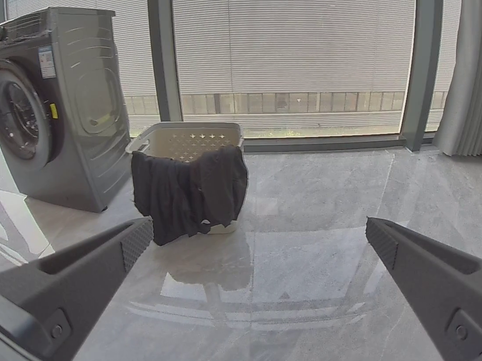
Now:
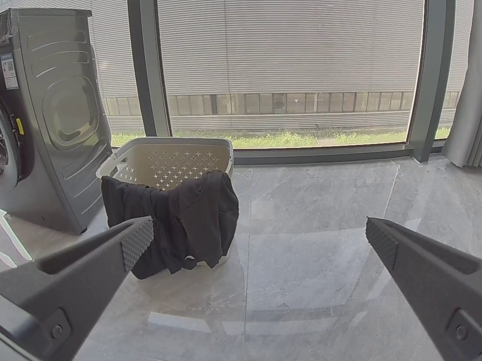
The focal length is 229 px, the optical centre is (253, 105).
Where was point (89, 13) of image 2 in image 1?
[112, 12]
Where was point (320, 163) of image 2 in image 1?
[319, 151]
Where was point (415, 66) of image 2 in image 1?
[407, 62]
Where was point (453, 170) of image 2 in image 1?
[443, 159]
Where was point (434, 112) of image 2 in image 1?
[424, 105]
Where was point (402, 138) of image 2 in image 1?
[396, 130]
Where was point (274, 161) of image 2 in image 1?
[277, 148]
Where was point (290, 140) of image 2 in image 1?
[292, 133]
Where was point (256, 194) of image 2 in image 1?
[261, 176]
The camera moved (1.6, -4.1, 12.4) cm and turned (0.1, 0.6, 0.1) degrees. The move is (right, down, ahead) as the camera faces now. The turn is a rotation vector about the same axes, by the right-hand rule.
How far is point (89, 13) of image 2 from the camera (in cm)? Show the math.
In image 1: (112, 12)
Lens distortion: too large to triangulate
Depth ≈ 78.8 cm
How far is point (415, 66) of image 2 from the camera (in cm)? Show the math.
In image 1: (407, 62)
Lens distortion: too large to triangulate
Depth ≈ 110.0 cm
